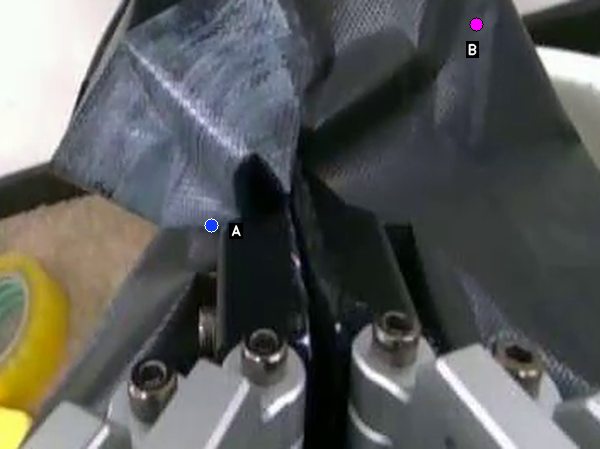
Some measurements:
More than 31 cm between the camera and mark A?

No

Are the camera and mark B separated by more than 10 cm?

Yes

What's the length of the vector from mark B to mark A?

It comes to 8.7 cm.

